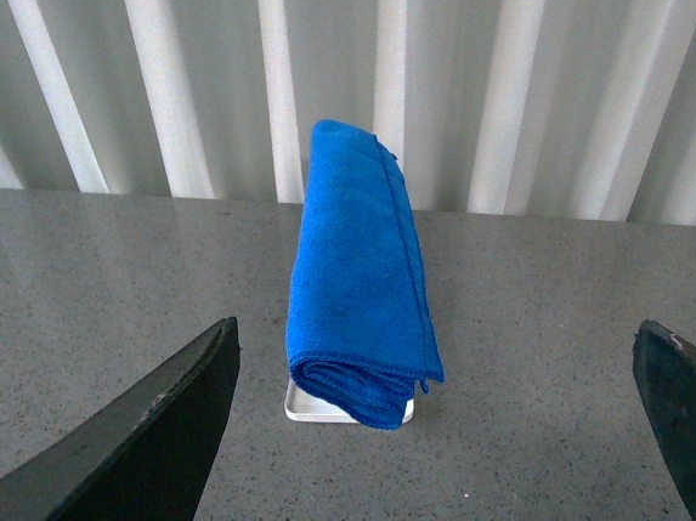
Please tell me the depth of the towel as seen from the camera.
The depth is 336 millimetres.
In this image, is the towel narrower than 130 millimetres?
Yes.
